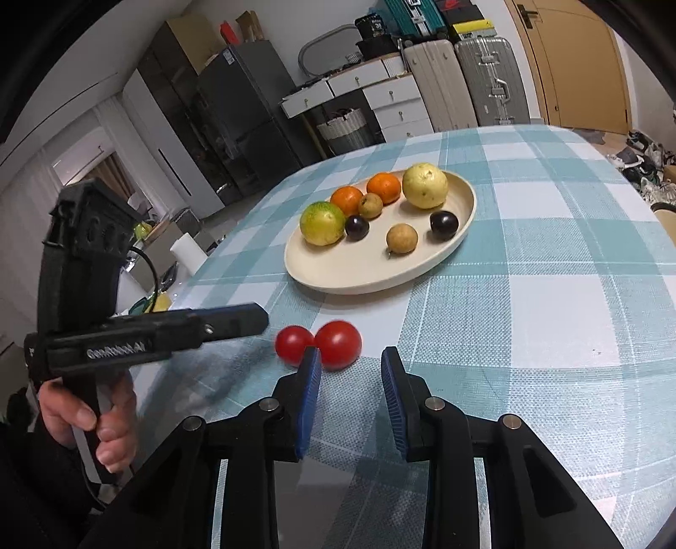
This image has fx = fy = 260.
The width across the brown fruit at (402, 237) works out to 1.1 inches.
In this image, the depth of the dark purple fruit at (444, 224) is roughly 8.1 inches.
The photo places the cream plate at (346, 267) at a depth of 9.8 inches.
